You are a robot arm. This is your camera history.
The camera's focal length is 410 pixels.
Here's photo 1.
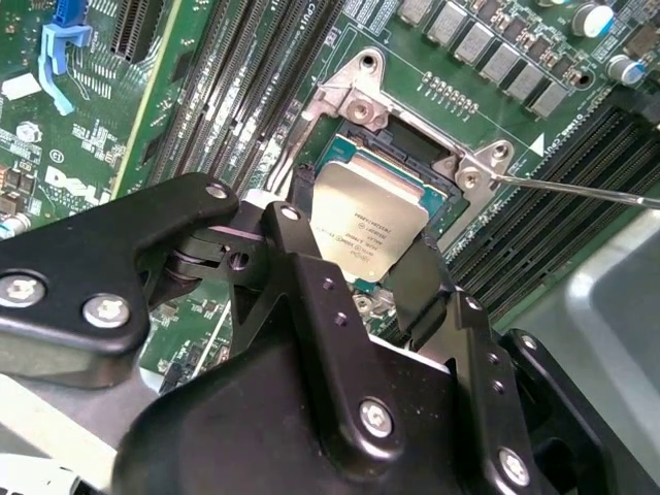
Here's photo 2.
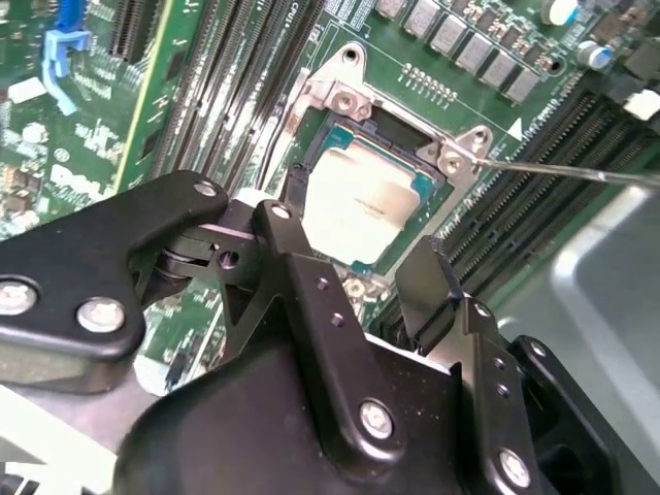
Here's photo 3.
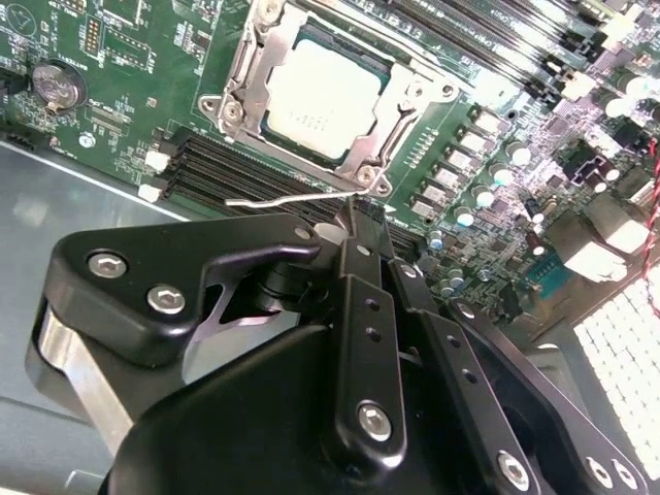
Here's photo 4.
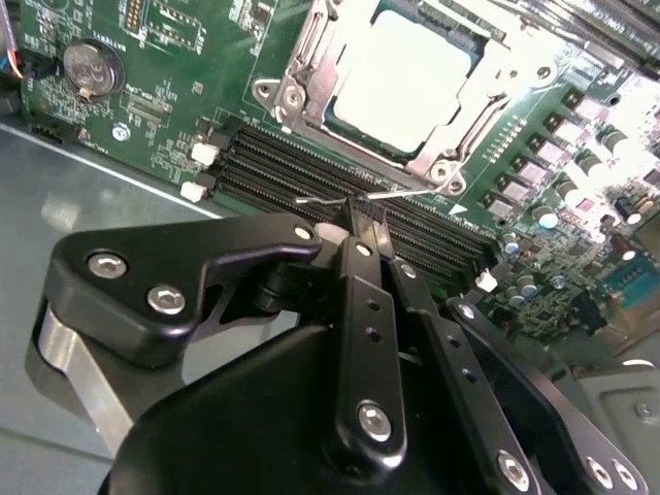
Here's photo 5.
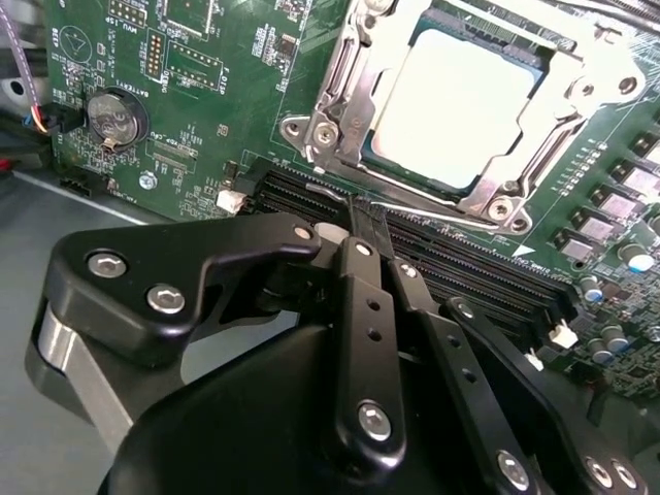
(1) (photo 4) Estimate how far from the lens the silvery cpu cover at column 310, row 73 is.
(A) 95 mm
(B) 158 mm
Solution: B
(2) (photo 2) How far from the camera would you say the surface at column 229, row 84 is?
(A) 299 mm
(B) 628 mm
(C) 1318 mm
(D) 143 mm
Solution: D
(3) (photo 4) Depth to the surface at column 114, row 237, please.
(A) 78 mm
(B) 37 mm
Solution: A
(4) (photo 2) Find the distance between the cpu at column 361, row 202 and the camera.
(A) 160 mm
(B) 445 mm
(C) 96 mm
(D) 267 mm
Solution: A
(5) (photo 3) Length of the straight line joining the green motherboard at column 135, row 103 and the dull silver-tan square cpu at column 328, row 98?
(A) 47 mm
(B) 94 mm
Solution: B
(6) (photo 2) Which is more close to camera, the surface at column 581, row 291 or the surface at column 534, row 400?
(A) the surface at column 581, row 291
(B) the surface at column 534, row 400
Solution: B
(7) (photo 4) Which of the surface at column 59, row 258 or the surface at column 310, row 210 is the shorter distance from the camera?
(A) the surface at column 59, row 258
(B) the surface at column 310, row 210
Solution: A
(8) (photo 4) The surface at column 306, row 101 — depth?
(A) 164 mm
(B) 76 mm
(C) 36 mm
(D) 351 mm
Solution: A
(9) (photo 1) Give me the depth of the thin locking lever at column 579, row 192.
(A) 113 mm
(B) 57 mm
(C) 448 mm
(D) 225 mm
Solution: A
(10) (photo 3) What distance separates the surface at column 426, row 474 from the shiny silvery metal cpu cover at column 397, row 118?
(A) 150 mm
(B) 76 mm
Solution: A
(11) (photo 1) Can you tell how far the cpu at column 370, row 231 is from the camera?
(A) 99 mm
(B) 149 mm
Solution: B
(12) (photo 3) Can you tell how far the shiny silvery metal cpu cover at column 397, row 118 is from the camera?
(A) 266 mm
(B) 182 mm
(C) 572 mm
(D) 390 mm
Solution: B
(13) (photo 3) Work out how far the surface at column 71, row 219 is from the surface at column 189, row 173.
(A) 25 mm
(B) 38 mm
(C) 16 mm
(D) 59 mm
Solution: D
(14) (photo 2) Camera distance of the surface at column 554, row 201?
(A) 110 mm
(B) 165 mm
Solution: B
